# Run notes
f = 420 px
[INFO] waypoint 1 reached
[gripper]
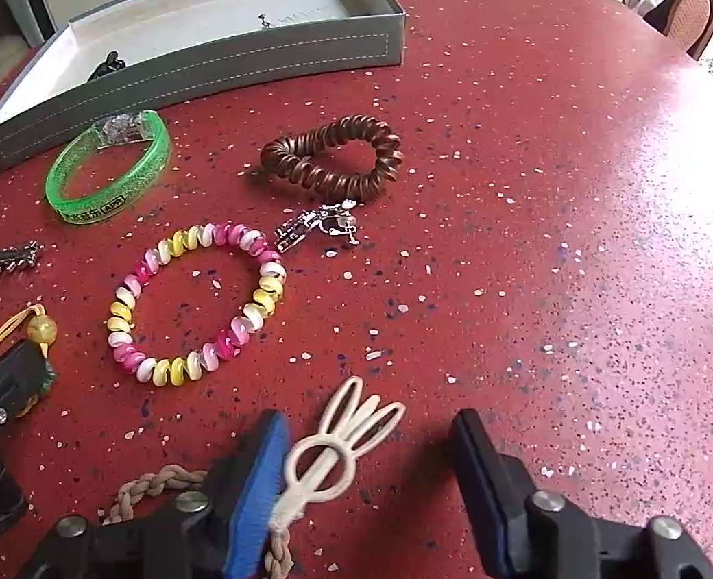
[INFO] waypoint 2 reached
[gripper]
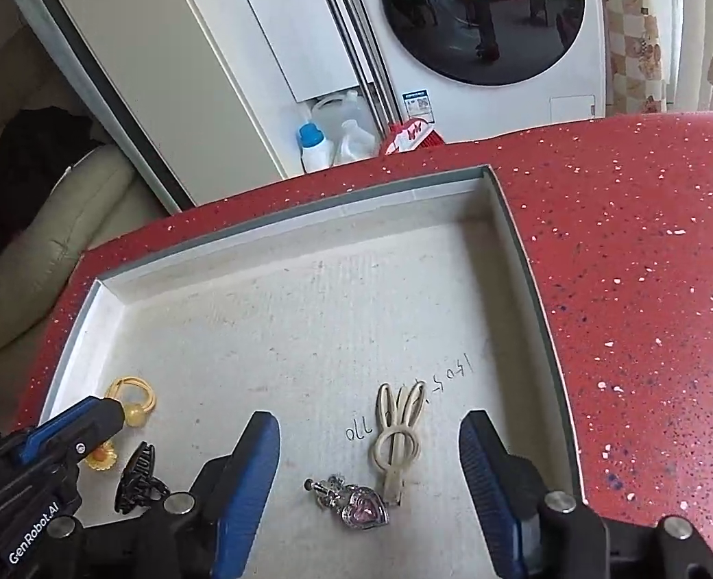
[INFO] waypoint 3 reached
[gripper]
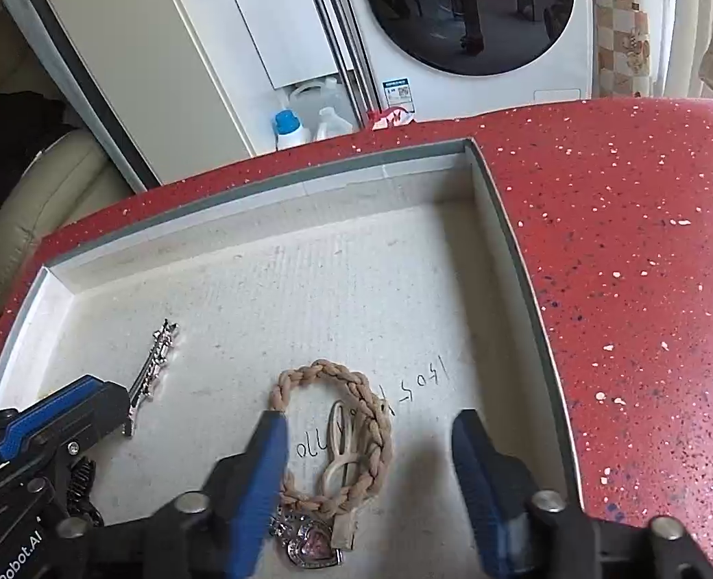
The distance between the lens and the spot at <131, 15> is 0.584 meters.
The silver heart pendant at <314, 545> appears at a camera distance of 0.119 meters.
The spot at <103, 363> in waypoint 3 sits 0.208 meters from the camera.
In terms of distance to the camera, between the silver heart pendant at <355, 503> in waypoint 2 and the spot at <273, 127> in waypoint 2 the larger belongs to the spot at <273, 127> in waypoint 2.
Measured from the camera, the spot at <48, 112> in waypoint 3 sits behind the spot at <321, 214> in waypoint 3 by 0.646 meters.
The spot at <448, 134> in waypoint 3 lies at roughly 0.254 meters from the camera.
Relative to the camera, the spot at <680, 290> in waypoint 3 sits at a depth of 0.144 meters.
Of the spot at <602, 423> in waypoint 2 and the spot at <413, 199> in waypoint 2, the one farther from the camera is the spot at <413, 199> in waypoint 2.
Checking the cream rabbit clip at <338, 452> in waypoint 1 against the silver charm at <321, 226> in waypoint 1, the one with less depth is the cream rabbit clip.
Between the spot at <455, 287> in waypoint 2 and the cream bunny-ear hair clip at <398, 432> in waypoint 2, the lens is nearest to the cream bunny-ear hair clip at <398, 432> in waypoint 2.
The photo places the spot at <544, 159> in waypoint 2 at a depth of 0.254 meters.
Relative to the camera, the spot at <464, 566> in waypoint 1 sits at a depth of 0.101 meters.
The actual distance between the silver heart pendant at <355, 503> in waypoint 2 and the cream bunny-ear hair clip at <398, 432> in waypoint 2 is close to 0.034 meters.
